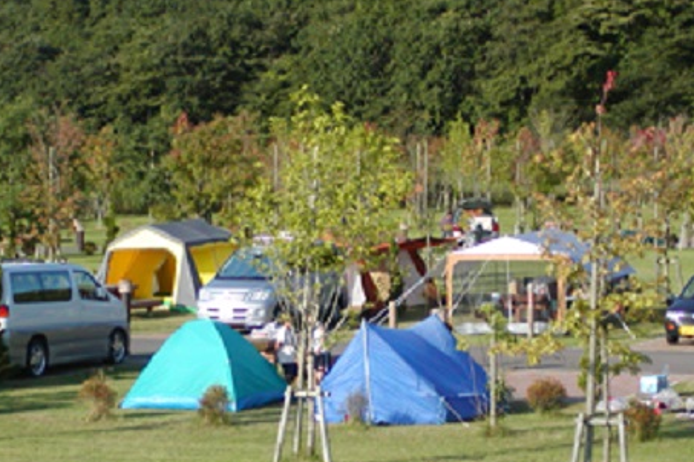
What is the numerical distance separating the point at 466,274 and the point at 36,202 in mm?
15228

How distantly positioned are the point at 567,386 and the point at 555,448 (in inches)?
219

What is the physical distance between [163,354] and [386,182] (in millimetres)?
4853

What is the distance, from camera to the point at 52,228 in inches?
1586

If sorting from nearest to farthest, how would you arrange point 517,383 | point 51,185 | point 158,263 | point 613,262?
point 613,262
point 517,383
point 158,263
point 51,185

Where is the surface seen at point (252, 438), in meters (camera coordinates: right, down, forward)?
(-0.96, 2.09, 14.76)

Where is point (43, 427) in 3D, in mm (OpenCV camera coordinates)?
(-3292, 2137, 15892)

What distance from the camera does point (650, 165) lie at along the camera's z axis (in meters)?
24.0

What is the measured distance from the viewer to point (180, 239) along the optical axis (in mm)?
32183

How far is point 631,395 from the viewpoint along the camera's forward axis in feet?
57.9

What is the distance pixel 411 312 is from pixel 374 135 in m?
13.4

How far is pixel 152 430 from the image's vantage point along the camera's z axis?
15.4 metres

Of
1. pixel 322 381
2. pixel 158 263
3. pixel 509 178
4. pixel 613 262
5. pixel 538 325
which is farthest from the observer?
pixel 509 178

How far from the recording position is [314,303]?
13205 mm

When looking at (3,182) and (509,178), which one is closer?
(3,182)

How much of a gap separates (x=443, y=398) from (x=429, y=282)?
1673 cm

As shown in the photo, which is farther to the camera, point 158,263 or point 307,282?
point 158,263

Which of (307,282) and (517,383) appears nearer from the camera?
(307,282)

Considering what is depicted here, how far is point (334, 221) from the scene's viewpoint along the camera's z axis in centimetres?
1310

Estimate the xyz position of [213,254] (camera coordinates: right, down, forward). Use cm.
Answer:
(-305, 54, 3352)

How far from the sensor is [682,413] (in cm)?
1610

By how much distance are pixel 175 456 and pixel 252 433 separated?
5.65 ft

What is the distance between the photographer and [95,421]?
53.2 ft
